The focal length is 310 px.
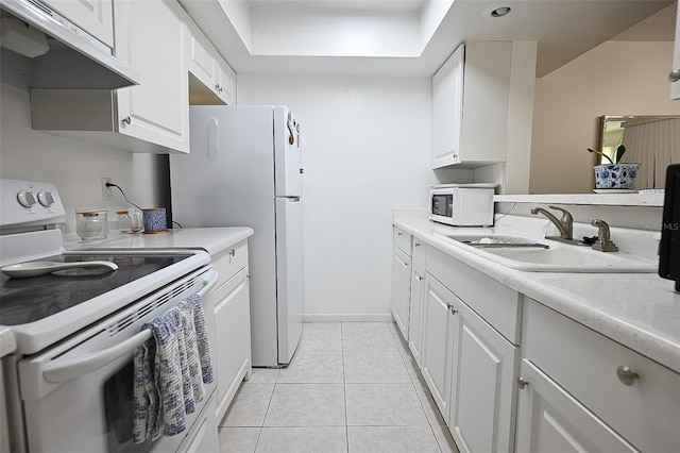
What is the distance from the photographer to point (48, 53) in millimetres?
942

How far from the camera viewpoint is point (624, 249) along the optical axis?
117 cm

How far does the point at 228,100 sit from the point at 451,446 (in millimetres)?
2601

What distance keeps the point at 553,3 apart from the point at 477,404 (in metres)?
1.97

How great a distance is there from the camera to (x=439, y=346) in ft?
4.80

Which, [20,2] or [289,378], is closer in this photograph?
[20,2]

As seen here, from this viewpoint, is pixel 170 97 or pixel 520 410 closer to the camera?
pixel 520 410

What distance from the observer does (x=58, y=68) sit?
1.01 metres

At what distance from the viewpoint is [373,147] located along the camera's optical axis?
265 centimetres

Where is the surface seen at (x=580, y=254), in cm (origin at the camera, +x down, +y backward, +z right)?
(11, -121, 95)

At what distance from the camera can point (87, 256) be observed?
1030mm

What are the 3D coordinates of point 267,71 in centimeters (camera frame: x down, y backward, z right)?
(-127, -252, -60)

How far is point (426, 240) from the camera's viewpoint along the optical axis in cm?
162

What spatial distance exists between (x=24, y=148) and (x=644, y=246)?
2.26 meters

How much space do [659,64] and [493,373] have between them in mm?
2490

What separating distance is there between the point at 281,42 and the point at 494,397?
8.00ft

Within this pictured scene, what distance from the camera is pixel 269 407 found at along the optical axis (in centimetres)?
164

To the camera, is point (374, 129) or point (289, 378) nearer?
point (289, 378)

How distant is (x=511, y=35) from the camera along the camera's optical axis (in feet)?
6.38

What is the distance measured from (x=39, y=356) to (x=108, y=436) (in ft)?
0.90

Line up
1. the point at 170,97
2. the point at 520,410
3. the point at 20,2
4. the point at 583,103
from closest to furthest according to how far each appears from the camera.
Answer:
the point at 20,2
the point at 520,410
the point at 170,97
the point at 583,103

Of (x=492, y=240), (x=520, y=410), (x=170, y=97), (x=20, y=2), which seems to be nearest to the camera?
(x=20, y=2)

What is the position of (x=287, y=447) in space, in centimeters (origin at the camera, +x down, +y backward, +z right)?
(100, -139, -24)
